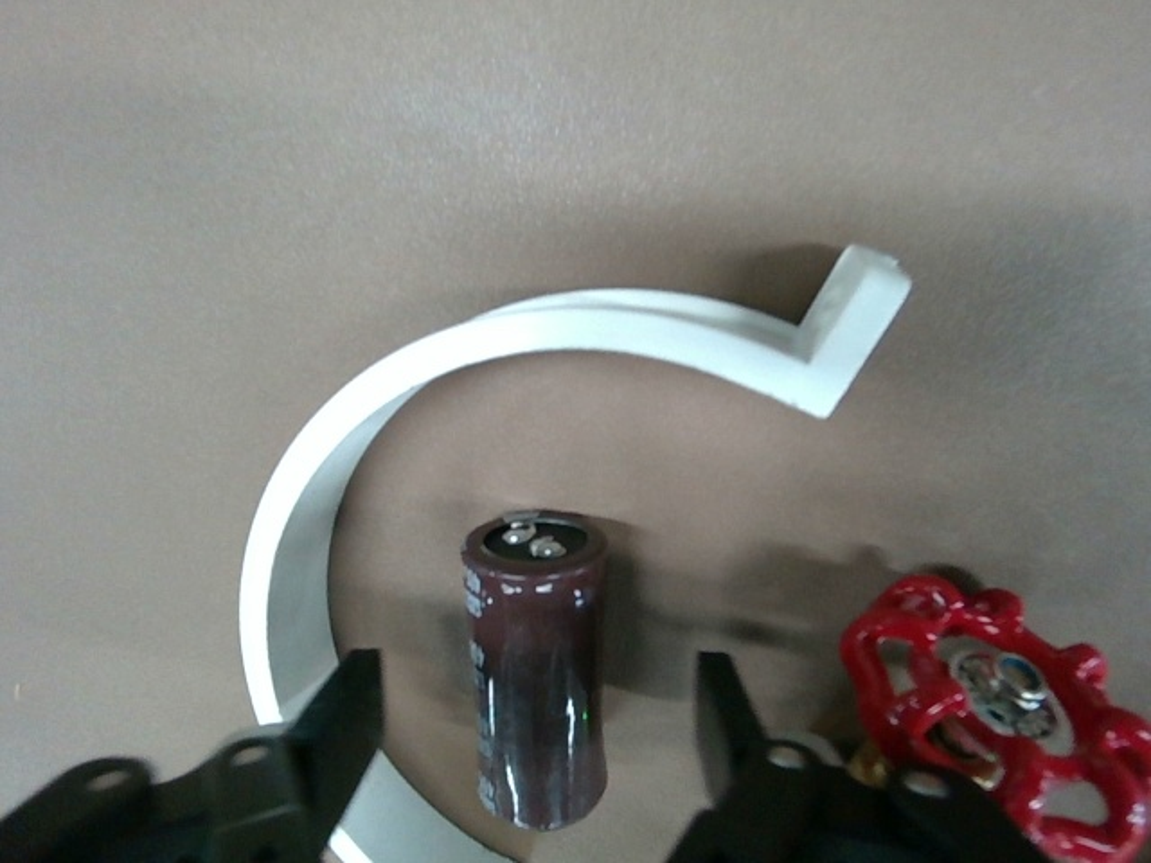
Between the red-handled valve near (x=1004, y=709) and the dark cylindrical capacitor near (x=533, y=579), the distance is 8.3 cm.
Along its longest axis, the dark cylindrical capacitor near (x=533, y=579) measures 6.6 cm.
To grasp the dark cylindrical capacitor near (x=533, y=579), the gripper must open about 2.6 cm.
The distance between the camera and the white curved strip near (x=804, y=367) comes out to 11.4 cm.
